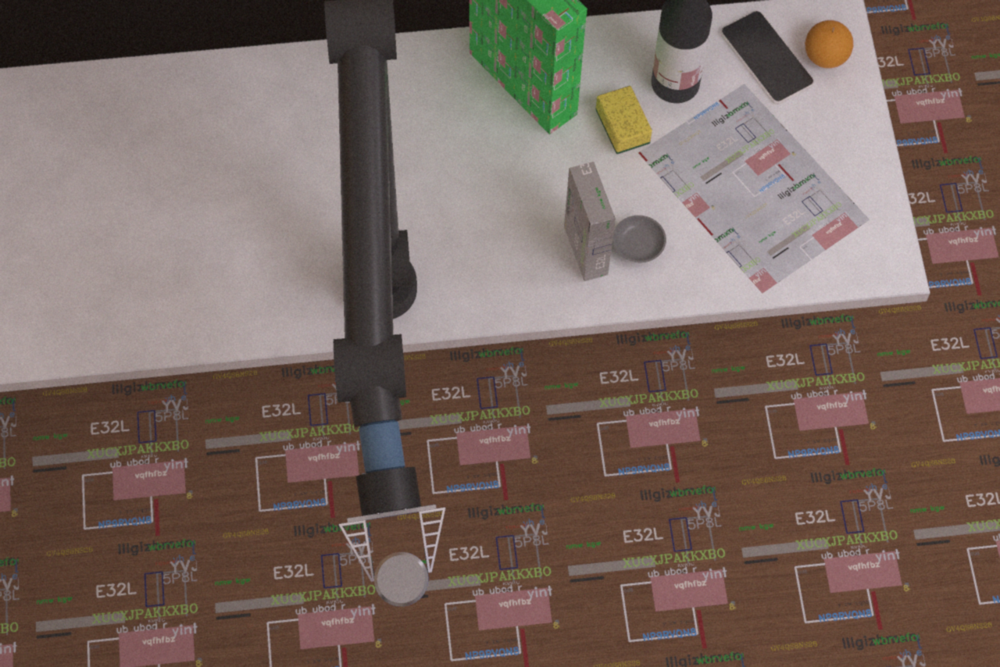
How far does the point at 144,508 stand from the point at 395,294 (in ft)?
2.63

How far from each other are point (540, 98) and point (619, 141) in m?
0.14

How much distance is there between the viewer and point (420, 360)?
3730 mm

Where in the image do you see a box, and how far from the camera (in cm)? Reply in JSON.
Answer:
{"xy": [589, 221], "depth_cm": 294.5}

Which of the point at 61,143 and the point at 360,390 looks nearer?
the point at 360,390

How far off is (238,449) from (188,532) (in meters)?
0.17

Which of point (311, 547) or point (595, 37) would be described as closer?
point (595, 37)

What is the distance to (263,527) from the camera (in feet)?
11.78

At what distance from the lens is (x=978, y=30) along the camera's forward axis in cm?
404.7

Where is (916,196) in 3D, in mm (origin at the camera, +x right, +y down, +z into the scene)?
(770, -254, 3888)

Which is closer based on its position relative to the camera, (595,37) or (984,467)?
(595,37)

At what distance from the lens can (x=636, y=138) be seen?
3.17m

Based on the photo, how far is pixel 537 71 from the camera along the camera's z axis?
10.160 ft

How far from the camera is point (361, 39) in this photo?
8.684 feet

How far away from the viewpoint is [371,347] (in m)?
2.62

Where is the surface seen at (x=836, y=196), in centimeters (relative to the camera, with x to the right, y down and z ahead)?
(50.8, -20.7, 316.9)

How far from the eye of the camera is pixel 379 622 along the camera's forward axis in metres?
3.52

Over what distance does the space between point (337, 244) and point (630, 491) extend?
31.49 inches
